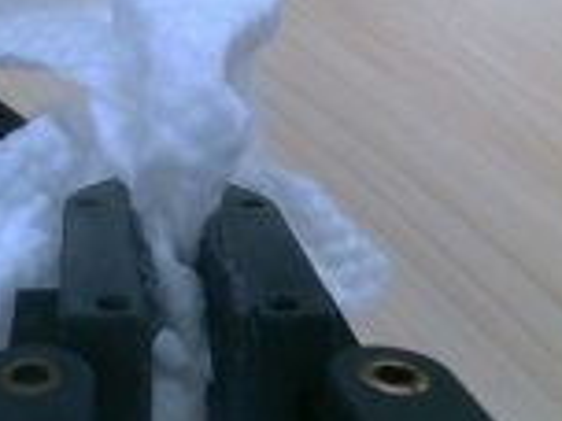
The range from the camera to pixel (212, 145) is 9.3 centimetres.
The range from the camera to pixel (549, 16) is 34.1 centimetres.
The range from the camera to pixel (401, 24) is 33.6 centimetres.
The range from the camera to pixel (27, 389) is 6.3 centimetres.
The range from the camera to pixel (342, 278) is 12.2 centimetres.
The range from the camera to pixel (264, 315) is 7.5 centimetres.
